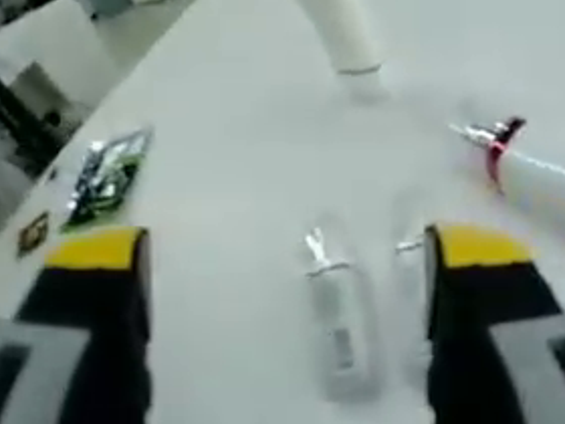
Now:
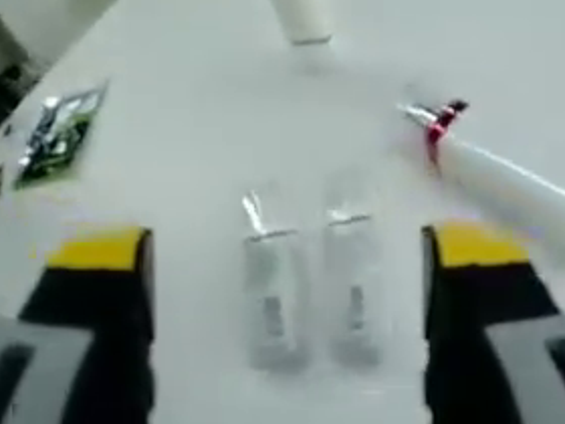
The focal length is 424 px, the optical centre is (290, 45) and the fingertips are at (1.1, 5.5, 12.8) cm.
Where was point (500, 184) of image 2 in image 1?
out of view
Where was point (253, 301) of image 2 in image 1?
[322, 334]
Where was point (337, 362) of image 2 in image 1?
[411, 389]
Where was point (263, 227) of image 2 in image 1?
[326, 260]
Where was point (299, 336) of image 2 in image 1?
[371, 366]
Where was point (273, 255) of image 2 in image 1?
[339, 288]
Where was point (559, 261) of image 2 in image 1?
out of view
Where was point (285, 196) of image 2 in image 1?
[346, 228]
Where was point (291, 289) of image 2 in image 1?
[360, 321]
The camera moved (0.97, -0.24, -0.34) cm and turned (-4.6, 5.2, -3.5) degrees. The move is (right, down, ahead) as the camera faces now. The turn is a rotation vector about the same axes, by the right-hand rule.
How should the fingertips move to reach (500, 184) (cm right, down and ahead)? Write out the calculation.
Match in image 1: out of view, so can't triangulate
Depth by eye ~ 21.8 cm
Right of the camera ~ 12.4 cm
Down from the camera ~ 8.2 cm
From the fingertips = (right, down, depth) - fingertips = (12.4, 8.2, 21.8) - (1.1, 5.5, 12.8) = (11.3, 2.7, 9.0) cm
If I closed now, would that point be between the fingertips? no
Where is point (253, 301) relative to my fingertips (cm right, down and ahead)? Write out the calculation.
Match in image 1: (322, 334)
Lens distortion: too large to triangulate
Depth by eye ~ 20.6 cm
Right of the camera ~ -2.1 cm
Down from the camera ~ 14.4 cm
From the fingertips = (right, down, depth) - fingertips = (-2.1, 14.4, 20.6) - (1.1, 5.5, 12.8) = (-3.2, 8.9, 7.8) cm
If I closed now, would that point be between the fingertips? no
